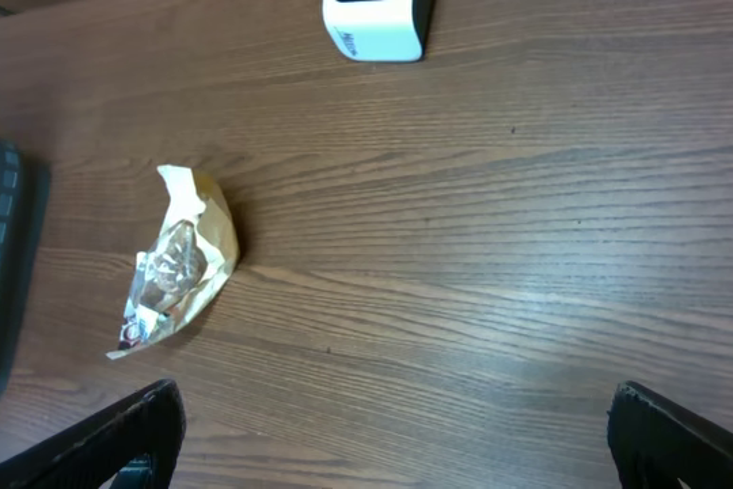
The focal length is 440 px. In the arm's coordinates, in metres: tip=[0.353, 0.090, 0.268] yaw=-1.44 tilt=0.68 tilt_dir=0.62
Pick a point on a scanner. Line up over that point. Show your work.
Scanner: at (376, 27)
Going straight down, the gripper lands at: (517, 339)
Gap right in the image ≈ -0.109 m
Gap up in the image ≈ 0.274 m
Image right, in the arm's axes = (cos(yaw), sin(yaw)) = (cos(-1.44), sin(-1.44)) = (0.130, -0.991)
Image up, in the arm's axes = (-sin(yaw), cos(yaw)) = (0.991, 0.130)
Move = gap right × image right + gap up × image up = -0.109 × (0.130, -0.991) + 0.274 × (0.991, 0.130) = (0.257, 0.144) m
Target = tip + move = (0.353, 0.090) + (0.257, 0.144) = (0.610, 0.234) m
Distance to move = √(0.257² + 0.144²) = 0.295 m
Lined up before moving (within 0.02 m)? 0.295 ≥ 0.02, so no
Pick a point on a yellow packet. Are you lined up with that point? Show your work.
Yellow packet: at (178, 265)
Going straight down, the gripper lands at: (517, 339)
Gap right in the image ≈ -0.316 m
Gap up in the image ≈ 0.064 m
Image right, in the arm's axes = (cos(yaw), sin(yaw)) = (cos(-1.44), sin(-1.44)) = (0.130, -0.991)
Image up, in the arm's axes = (-sin(yaw), cos(yaw)) = (0.991, 0.130)
Move = gap right × image right + gap up × image up = -0.316 × (0.130, -0.991) + 0.064 × (0.991, 0.130) = (0.022, 0.321) m
Target = tip + move = (0.353, 0.090) + (0.022, 0.321) = (0.375, 0.411) m
Distance to move = √(0.022² + 0.321²) = 0.322 m
Lined up (within 0.02 m)? 0.322 ≥ 0.02, so no
